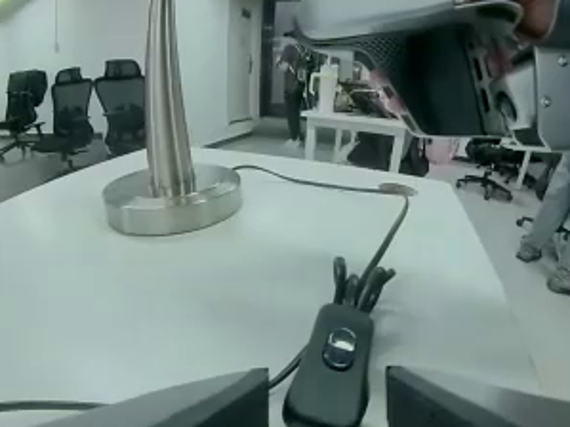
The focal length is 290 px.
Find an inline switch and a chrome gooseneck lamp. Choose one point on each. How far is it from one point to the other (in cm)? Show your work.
Inline switch: at (332, 372), depth ≈ 10.0 cm
Chrome gooseneck lamp: at (164, 37), depth ≈ 21.4 cm
Difference across the image ≈ 27.6 cm
Depth difference = 21.4 − 10.0 = 11.4 cm
Total distance = √(difference across the image² + depth difference²) = √(27.6² + 11.4²) = 29.9 cm
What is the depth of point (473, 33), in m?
0.133
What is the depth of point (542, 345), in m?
1.125
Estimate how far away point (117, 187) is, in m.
0.263
